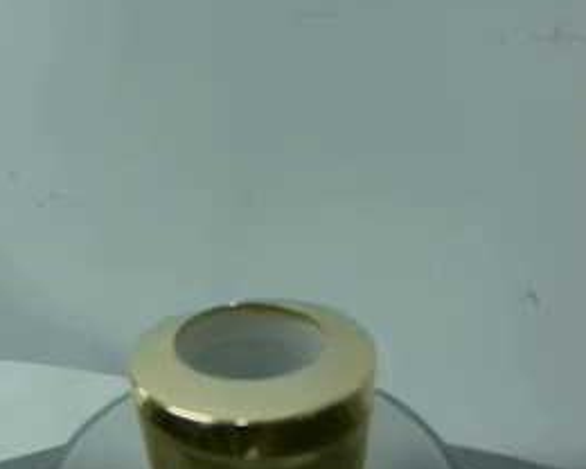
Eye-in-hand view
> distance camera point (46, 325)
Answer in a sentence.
From the lens, point (46, 325) is about 35.6 cm away.
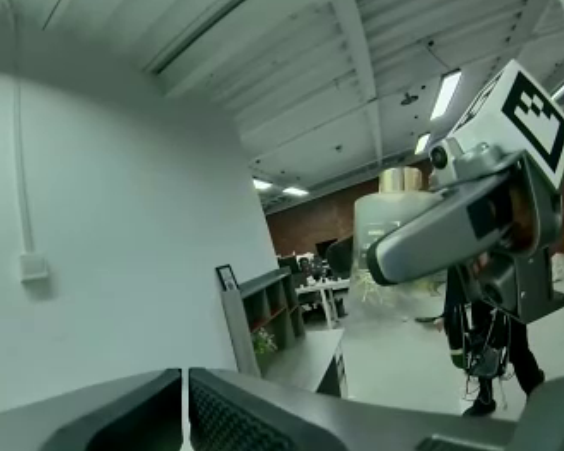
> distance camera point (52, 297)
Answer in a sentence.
From the lens, point (52, 297) is about 58.2 cm away.
